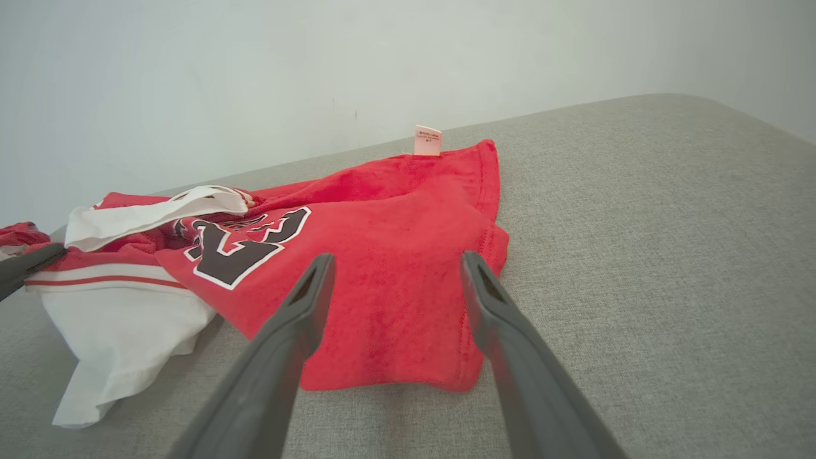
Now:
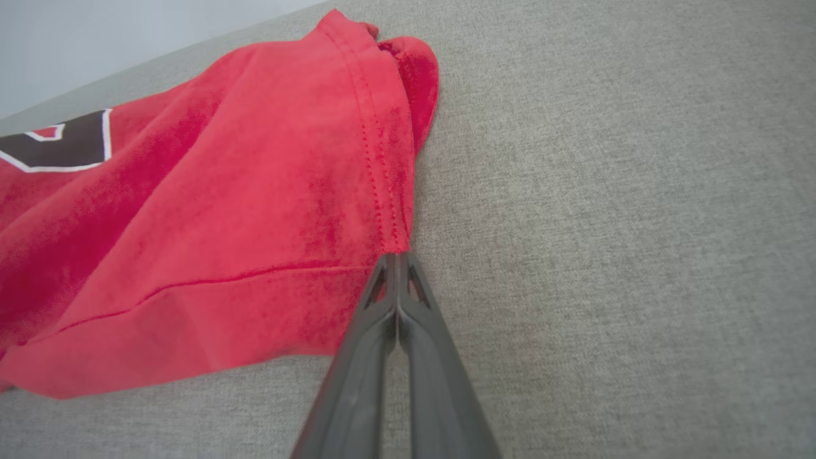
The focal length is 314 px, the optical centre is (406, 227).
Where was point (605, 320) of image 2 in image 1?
[583, 259]
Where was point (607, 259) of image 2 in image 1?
[581, 236]
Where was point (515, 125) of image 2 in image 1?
[529, 187]
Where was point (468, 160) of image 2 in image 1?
[505, 201]
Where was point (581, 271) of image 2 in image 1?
[568, 241]
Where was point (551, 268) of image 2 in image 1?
[553, 241]
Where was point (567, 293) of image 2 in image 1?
[562, 250]
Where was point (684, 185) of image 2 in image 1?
[618, 208]
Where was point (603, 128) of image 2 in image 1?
[575, 187]
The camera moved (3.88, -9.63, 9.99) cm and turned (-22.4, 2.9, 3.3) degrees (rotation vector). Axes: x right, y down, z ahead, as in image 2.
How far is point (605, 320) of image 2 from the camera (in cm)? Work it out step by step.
Same point in image 1: (583, 259)
Lens distortion: small
Without the rotation = (583, 259) rotated by (22.4, -2.9, -3.3) degrees = (568, 124)
Parallax in y = 124 - 320 = -196 px
Pixels from centre = 124 - 227 = -103 px
Depth = (focal length * move down - pixels from centre * move ahead) / parallax = (314 * (-9.63) - (-103) * 9.99) / (-196) = (-3023.82 - (-1028.97)) / (-196) = -1994.85 / (-196) = 10.2 cm
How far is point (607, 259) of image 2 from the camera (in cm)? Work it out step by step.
Same point in image 1: (581, 236)
Lens distortion: small
Without the rotation = (581, 236) rotated by (22.4, -2.9, -3.3) degrees = (569, 99)
Parallax in y = 99 - 259 = -160 px
Pixels from centre = 99 - 227 = -128 px
Depth = (focal length * move down - pixels from centre * move ahead) / parallax = (314 * (-9.63) - (-128) * 9.99) / (-160) = (-3023.82 - (-1278.72)) / (-160) = -1745.1 / (-160) = 10.9 cm
